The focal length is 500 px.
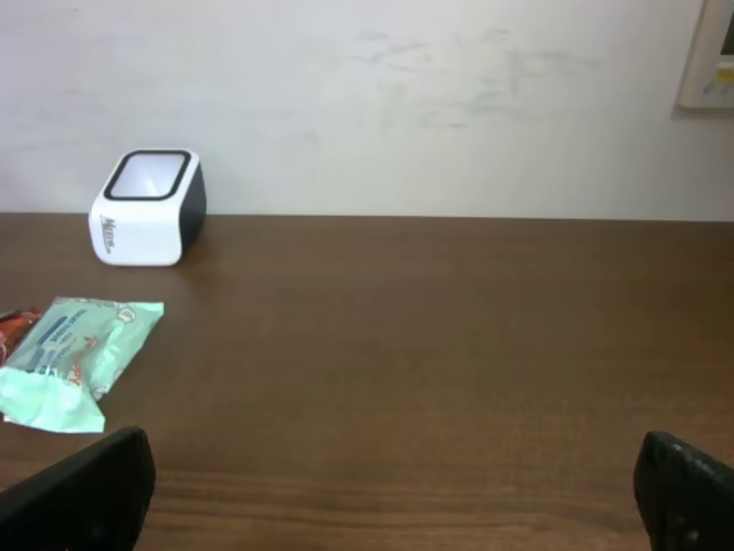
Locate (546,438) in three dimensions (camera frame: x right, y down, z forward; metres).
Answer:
(0.116, 0.105, 0.314)

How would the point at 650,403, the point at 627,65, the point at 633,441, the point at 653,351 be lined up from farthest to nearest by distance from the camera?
1. the point at 627,65
2. the point at 653,351
3. the point at 650,403
4. the point at 633,441

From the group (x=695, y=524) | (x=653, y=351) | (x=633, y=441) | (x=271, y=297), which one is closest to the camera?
(x=695, y=524)

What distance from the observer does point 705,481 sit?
0.072m

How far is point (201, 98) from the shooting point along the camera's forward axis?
57.5 centimetres

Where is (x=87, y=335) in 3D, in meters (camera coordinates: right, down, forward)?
(-0.191, 0.041, 0.348)

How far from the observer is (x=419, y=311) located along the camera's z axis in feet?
1.456

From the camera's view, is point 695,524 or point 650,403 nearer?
point 695,524

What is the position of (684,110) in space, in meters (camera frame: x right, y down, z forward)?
(0.370, -0.192, 0.556)

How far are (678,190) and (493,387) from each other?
0.433m

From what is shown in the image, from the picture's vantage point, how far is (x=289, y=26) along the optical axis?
533 millimetres

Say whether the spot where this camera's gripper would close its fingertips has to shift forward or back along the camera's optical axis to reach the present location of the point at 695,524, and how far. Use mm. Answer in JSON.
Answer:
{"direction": "back", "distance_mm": 19}

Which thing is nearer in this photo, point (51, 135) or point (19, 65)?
point (19, 65)

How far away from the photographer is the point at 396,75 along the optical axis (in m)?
0.552

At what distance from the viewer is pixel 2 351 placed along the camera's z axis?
14.34 inches

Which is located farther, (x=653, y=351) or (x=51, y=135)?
(x=51, y=135)

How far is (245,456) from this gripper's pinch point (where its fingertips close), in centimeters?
23.8

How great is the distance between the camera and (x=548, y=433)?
318 millimetres

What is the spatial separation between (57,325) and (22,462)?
87 mm

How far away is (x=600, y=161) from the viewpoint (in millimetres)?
590

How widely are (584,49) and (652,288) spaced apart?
270mm

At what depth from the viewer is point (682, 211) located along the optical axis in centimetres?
61.9

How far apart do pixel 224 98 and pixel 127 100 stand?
11.1 cm

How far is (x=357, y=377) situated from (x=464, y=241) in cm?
26.3

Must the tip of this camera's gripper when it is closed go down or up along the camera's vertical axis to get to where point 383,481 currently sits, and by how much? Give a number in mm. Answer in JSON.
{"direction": "down", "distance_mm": 85}

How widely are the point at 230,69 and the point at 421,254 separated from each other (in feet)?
0.971

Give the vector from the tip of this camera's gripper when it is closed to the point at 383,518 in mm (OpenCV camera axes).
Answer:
(4, 97, 173)
